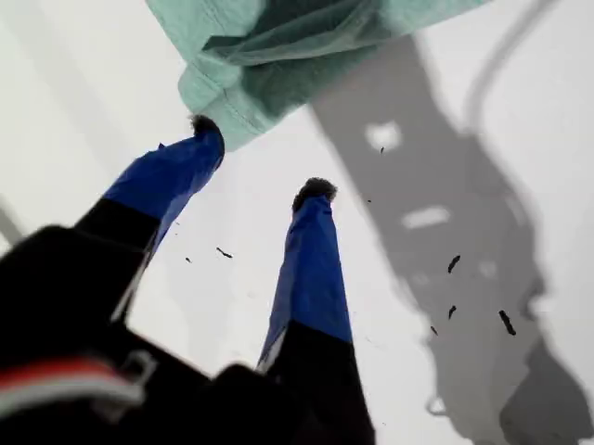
**In terms of depth, which comes first from the camera: the spot at pixel (208, 286) or the spot at pixel (473, 101)?**
the spot at pixel (473, 101)

**Tell me the distance from the viewpoint to the spot at pixel (226, 248).**
approx. 26.4 centimetres

**How much distance lies between the spot at pixel (363, 283) and the spot at pixel (200, 263), point to point?**
approx. 10.4 centimetres

**When you look at this picture and think about how far things are from the camera, which would you say is nearer, the spot at pixel (363, 283) or the spot at pixel (495, 141)?**
the spot at pixel (495, 141)

**Camera-to-spot at pixel (218, 254) range?**
approx. 27.0 centimetres

